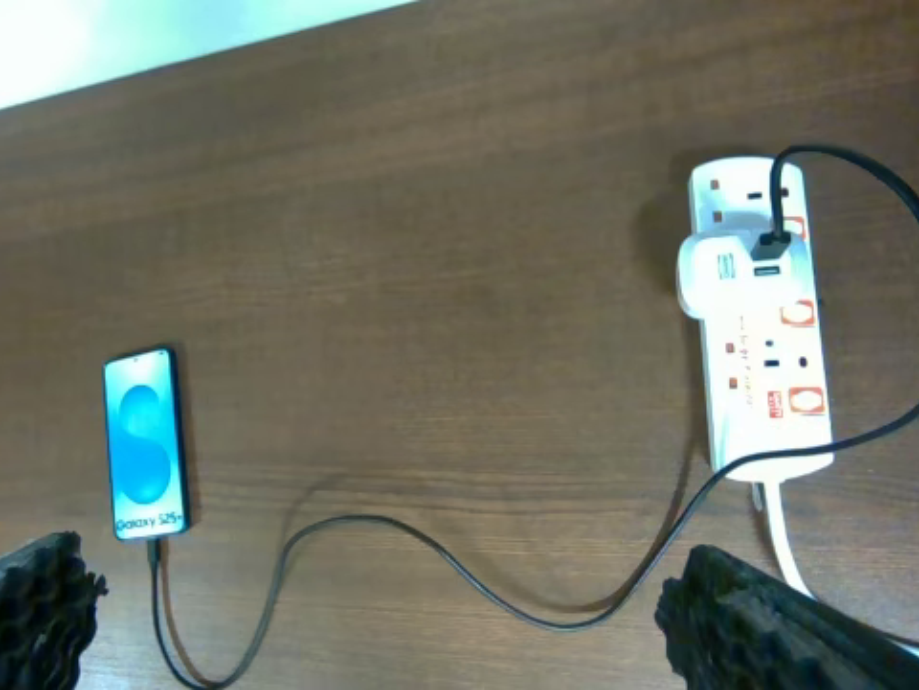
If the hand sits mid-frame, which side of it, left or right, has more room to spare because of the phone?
right
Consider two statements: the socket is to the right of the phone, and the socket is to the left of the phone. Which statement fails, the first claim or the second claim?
the second claim
